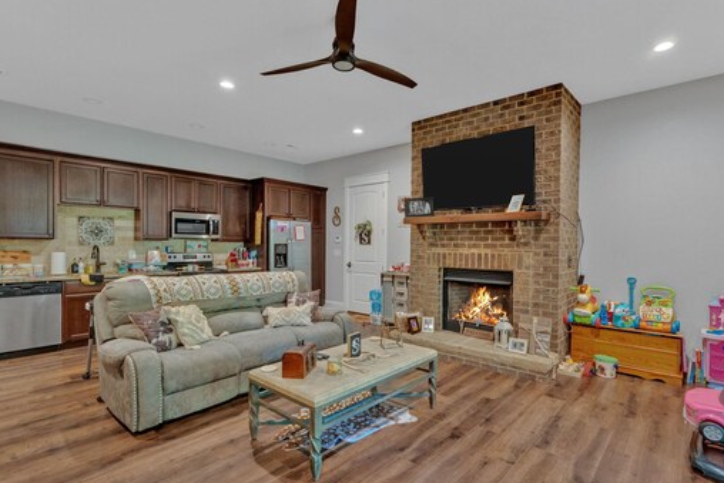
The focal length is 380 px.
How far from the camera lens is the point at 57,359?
13.6 feet

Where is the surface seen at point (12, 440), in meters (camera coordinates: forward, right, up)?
(2.45, -2.16, -1.24)

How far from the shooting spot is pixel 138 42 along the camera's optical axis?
121 inches

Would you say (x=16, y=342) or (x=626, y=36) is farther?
(x=16, y=342)

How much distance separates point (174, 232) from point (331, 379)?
4.26 meters

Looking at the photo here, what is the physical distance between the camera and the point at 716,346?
301 cm

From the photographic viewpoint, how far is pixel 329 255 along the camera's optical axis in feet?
23.3

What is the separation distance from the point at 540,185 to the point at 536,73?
1.06m

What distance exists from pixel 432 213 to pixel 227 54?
2.60 meters

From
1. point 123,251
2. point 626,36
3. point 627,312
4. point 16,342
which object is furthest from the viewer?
point 123,251

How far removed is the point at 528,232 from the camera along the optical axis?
3808mm

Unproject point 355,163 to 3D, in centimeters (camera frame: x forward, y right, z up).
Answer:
(666, -9, 137)

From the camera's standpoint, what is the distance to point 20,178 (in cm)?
446

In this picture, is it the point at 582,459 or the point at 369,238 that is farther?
the point at 369,238

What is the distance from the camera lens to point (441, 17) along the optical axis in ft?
8.53

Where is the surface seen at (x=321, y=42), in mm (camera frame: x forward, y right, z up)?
(2998, -305, 1554)

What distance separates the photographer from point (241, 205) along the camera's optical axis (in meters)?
6.40

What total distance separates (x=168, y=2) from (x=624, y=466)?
3.99 m

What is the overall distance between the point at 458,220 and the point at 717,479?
9.29 feet

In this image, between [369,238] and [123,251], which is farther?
[369,238]

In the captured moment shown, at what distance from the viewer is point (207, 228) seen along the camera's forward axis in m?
5.89

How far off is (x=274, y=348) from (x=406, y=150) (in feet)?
12.7

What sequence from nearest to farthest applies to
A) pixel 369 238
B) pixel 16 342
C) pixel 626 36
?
pixel 626 36
pixel 16 342
pixel 369 238
